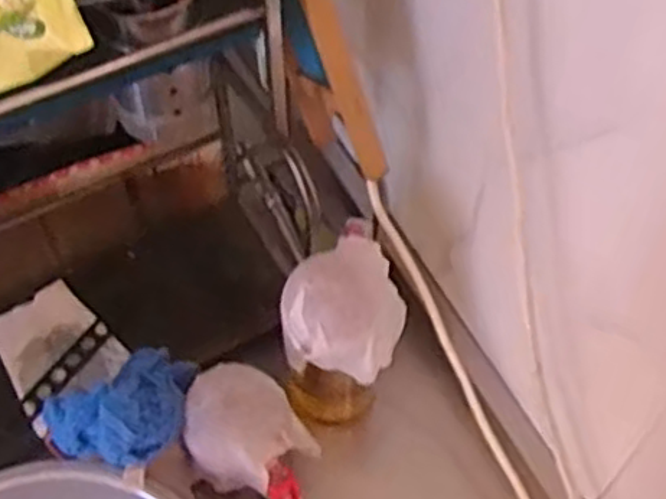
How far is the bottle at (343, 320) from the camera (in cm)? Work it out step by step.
Endpoints: (346, 220), (363, 415)
Actual size ≈ 16.7 cm
Apparent size = √((363 − 346)² + (415 − 220)²) = 196 px
Focal length ≈ 840 px
Depth = focal length × actual size ÷ apparent size = 840 × 16.7 ÷ 196 = 71.6 cm
